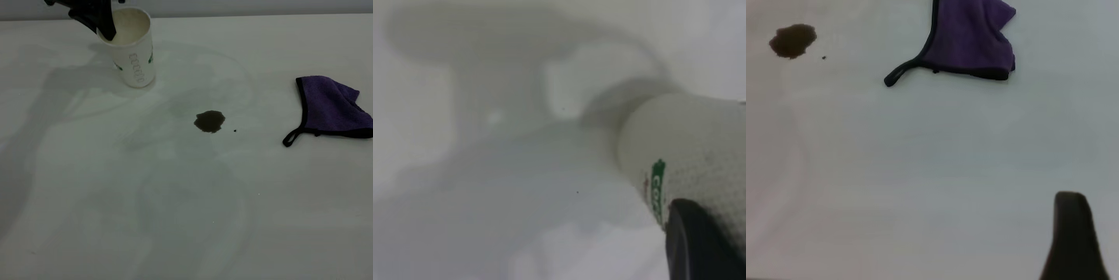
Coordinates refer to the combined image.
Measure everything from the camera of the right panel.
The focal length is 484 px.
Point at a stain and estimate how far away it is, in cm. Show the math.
Position in the image: (793, 41)
Endpoints: (771, 48), (816, 35)
Size in the image = sqrt((816 - 771)^2 + (48 - 35)^2) = 47 px
True size ≈ 5.3 cm
Depth = focal length * true size / size in the image = 484 * 5.3 / 47 = 54.6 cm
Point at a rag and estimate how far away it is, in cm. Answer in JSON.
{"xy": [970, 33], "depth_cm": 58.2}
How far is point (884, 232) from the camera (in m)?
0.465
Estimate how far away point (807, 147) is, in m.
0.511
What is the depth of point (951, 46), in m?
0.573
